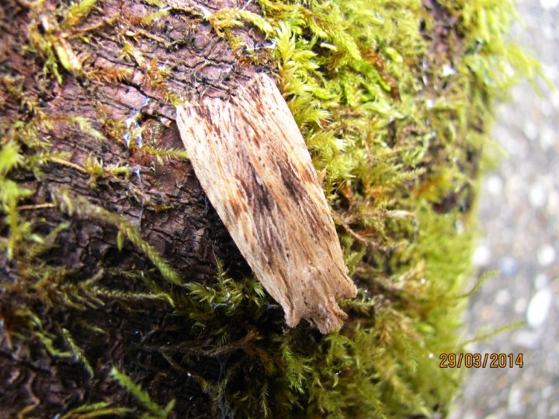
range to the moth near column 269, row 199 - 4 centimeters
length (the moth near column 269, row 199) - 2 centimeters
